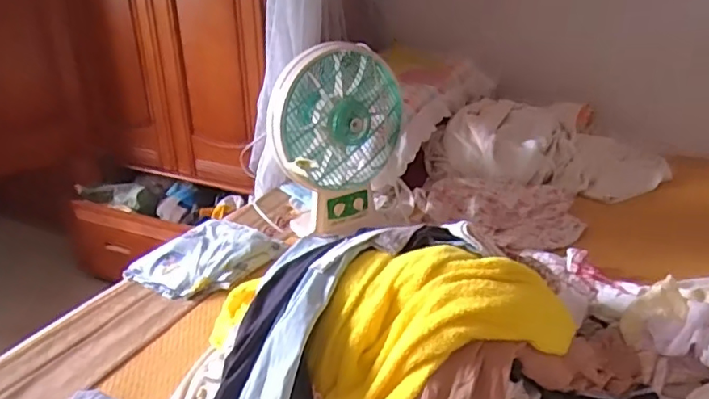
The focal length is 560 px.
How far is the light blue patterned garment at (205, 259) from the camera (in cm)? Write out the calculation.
Edges: (123, 277), (286, 246)
True size ≈ 32.5 cm
Size in the image = √((286 − 123)² + (277 − 246)²) = 166 px
Distance = focal length × true size / size in the image = 560 × 32.5 / 166 = 109.6 cm
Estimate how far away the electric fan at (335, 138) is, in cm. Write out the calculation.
Edges: (335, 41), (335, 234)
True size ≈ 39.4 cm
Size in the image = 234 − 41 = 193 px
Distance = focal length × true size / size in the image = 560 × 39.4 / 193 = 114.3 cm
